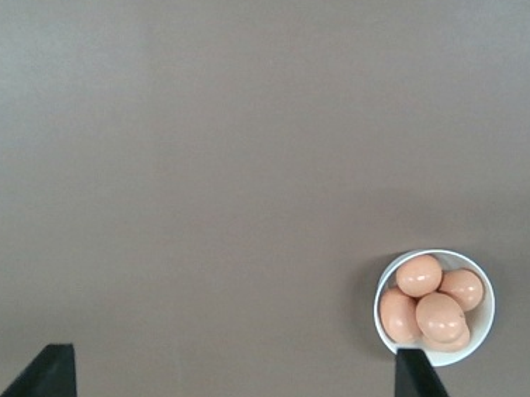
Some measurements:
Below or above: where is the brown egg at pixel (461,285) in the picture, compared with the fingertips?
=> Above
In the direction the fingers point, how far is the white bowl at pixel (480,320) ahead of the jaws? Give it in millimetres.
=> 360 millimetres
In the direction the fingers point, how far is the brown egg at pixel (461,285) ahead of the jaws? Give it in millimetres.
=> 356 millimetres
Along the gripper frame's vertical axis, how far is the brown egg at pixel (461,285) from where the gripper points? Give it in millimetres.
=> 103 millimetres down
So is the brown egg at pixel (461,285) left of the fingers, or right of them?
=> Right
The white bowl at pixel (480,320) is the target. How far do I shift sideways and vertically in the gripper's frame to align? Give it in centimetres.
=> 21.7 centimetres right, then 14.1 centimetres down
